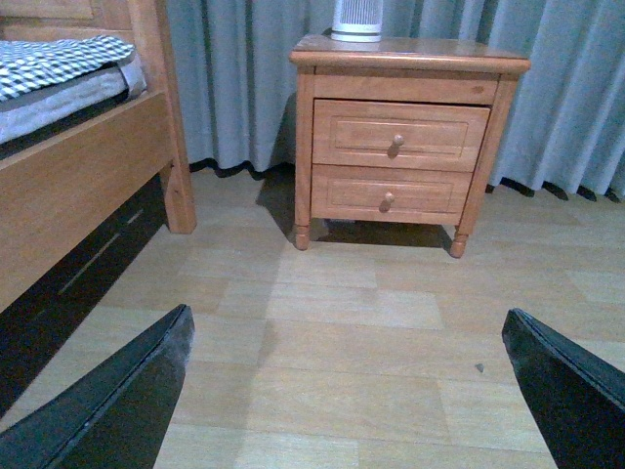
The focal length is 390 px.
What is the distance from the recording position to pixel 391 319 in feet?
2.673

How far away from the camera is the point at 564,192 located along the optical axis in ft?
4.673

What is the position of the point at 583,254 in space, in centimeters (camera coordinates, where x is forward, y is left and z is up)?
(103.5, -72.7, -3.9)

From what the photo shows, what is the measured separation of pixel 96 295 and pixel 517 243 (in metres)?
1.067

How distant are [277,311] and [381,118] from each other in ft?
1.520

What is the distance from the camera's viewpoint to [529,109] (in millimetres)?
1174

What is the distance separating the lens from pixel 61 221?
55.7 centimetres

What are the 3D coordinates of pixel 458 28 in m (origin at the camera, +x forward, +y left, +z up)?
(1.011, -0.383, 0.553)

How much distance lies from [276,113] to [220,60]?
0.220 meters

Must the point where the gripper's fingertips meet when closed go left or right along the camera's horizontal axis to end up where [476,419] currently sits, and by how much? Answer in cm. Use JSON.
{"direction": "right", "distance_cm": 25.3}

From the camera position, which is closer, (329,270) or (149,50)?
(149,50)

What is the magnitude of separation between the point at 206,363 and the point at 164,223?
1.794ft

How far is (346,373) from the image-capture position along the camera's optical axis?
69.2 cm

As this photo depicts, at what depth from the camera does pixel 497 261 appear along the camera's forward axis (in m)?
1.005

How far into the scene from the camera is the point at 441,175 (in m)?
0.877

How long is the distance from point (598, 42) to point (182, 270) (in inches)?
49.61

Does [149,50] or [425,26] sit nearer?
[149,50]

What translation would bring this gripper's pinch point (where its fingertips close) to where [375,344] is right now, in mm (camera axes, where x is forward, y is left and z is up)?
(651, -113, -180)

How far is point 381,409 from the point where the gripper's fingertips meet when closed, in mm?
596

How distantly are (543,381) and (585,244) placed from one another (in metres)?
1.218

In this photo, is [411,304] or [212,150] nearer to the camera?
[411,304]

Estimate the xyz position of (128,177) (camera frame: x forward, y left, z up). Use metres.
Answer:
(0.716, 0.339, 0.116)

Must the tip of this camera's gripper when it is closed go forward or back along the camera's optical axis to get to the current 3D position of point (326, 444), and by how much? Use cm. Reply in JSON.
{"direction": "forward", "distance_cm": 48.0}

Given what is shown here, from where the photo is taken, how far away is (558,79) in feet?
3.688

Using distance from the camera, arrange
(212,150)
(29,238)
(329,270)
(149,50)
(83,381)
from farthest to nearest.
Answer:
(212,150) > (329,270) > (149,50) > (29,238) > (83,381)

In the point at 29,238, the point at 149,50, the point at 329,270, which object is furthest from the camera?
the point at 329,270

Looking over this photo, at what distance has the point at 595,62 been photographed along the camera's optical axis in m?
1.086
